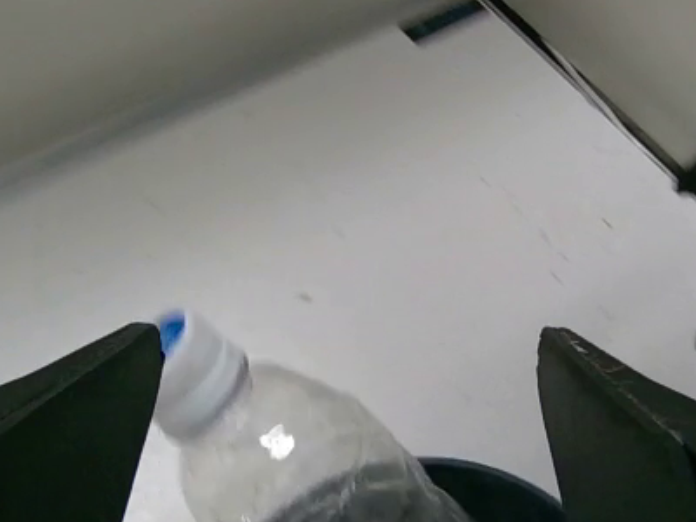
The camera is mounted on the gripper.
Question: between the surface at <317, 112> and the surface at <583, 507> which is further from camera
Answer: The surface at <317, 112>.

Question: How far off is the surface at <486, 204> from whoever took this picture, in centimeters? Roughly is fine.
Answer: 64cm.

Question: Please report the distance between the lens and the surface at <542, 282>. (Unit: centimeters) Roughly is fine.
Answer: 61cm.

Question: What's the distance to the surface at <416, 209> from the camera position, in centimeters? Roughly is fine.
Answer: 63cm.

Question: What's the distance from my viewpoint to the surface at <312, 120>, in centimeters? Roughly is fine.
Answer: 67cm.

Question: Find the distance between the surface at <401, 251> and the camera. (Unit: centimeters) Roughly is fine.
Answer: 61cm.

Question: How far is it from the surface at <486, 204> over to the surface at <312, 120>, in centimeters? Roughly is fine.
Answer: 19cm.

